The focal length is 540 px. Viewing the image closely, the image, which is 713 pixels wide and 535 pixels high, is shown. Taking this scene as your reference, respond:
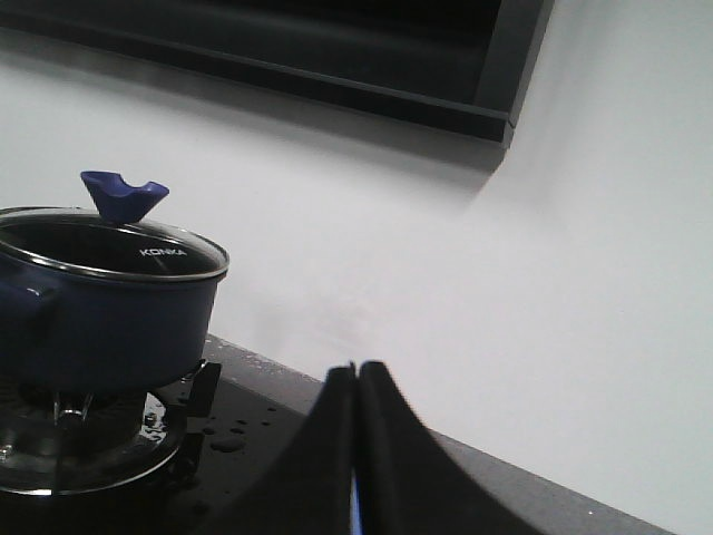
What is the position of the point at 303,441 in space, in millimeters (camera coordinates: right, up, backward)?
(-9, -28, -82)

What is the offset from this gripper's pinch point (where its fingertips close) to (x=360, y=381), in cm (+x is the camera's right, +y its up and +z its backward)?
(-0.1, 0.8, 1.4)

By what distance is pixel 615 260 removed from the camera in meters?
0.520

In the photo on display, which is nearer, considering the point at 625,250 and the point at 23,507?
the point at 23,507

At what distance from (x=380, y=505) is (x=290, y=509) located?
0.012m

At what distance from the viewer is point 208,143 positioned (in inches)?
26.91

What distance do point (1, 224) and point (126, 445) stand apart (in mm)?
178

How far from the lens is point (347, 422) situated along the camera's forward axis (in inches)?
3.46

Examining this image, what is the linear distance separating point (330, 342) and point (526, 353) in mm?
220

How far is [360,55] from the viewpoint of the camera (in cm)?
55.9

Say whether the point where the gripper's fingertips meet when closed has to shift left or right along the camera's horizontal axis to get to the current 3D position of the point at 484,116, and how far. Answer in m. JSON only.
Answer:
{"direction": "right", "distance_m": 0.110}

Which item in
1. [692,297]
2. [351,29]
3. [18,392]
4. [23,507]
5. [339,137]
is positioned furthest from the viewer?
[339,137]

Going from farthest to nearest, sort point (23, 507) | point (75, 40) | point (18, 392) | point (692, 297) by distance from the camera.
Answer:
point (75, 40)
point (692, 297)
point (18, 392)
point (23, 507)

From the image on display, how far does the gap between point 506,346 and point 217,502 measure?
0.316 m

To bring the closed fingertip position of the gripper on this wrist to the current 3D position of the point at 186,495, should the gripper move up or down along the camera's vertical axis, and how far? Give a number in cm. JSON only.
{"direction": "down", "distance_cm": 13.7}

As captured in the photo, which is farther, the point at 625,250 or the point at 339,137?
the point at 339,137

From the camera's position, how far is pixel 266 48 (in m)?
0.597

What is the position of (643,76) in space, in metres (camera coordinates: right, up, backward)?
(0.258, 0.164, -0.502)

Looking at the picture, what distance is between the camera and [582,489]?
1.791 feet

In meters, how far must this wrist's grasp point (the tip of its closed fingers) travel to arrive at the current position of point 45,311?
0.297

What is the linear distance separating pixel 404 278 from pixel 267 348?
199 mm

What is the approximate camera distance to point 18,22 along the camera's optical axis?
71.6 cm

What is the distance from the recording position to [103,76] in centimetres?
74.0

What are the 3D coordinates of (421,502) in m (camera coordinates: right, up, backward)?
(0.007, -0.030, -0.066)

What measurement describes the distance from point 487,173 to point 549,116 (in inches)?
3.09

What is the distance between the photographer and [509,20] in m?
0.474

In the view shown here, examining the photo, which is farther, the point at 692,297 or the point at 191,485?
the point at 692,297
